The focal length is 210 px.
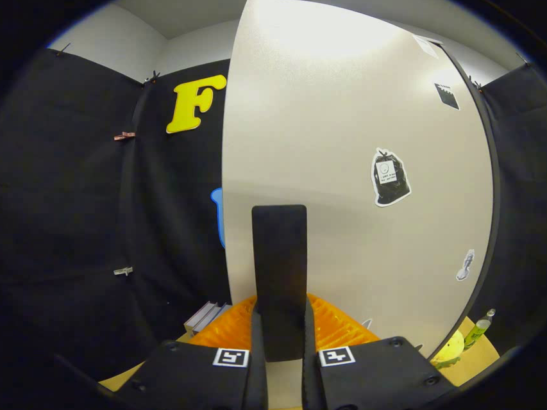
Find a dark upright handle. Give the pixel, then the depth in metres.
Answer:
(279, 275), 0.116 metres

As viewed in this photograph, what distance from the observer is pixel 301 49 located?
0.478ft

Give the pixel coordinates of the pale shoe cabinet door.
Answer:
(356, 159)

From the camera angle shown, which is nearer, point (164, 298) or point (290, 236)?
point (290, 236)

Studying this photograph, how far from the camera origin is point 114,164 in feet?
2.602

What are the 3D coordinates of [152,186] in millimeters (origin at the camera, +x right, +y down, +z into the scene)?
(-529, -92, 813)

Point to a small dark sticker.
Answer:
(447,97)

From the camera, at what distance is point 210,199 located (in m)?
0.822

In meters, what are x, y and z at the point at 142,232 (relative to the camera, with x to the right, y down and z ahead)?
(-0.587, 0.140, 0.801)

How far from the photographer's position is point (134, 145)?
33.26 inches

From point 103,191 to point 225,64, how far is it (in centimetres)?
92.3

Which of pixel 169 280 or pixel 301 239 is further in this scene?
pixel 169 280

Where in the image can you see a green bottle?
[478, 329]

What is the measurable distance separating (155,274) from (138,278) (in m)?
0.110

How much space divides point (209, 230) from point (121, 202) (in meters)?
0.478

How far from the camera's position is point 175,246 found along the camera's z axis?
31.12 inches

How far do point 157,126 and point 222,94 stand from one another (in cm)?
37.1

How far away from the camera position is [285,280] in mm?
116

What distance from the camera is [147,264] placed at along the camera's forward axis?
0.791 meters

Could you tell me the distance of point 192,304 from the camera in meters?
0.786
